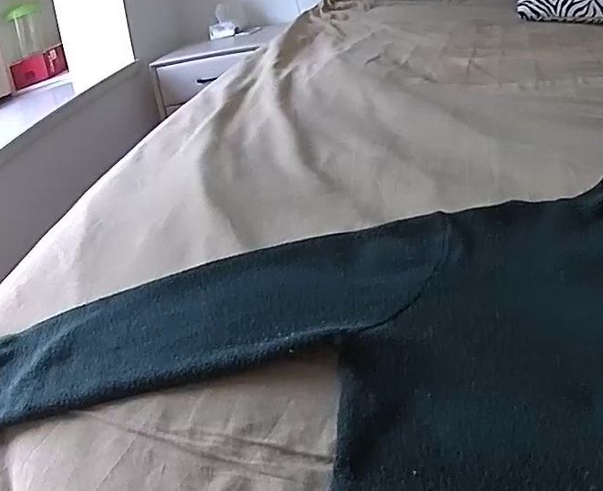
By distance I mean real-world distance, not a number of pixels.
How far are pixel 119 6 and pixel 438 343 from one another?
1977 mm

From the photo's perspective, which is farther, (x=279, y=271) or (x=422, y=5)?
(x=422, y=5)

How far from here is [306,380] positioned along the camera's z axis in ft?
1.151

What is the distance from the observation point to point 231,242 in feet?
1.686

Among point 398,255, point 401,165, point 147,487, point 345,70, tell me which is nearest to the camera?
point 147,487

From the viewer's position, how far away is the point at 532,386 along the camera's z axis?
31.2cm

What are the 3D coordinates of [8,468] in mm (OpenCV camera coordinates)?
(-219, 138, 337)

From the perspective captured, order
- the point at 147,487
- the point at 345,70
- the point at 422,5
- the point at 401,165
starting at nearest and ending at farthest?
the point at 147,487, the point at 401,165, the point at 345,70, the point at 422,5

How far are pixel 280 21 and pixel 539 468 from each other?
1961 millimetres

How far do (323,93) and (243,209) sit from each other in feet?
1.214

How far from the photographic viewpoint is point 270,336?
38.4 centimetres

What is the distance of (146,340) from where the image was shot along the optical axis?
0.409 meters

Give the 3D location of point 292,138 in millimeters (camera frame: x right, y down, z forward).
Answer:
(-16, -137, 713)

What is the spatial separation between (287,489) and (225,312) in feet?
0.538

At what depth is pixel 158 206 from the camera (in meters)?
0.615

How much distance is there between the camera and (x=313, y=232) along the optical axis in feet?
1.651

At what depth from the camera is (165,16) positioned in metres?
2.052

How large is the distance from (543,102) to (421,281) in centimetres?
48.6

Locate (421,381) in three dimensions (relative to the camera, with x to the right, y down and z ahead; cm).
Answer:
(7.3, 8.4, 33.2)

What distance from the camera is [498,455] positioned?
0.277 metres

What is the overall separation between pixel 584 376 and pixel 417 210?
23.8 cm

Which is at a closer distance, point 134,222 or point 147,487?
point 147,487

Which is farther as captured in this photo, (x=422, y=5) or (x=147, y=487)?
(x=422, y=5)
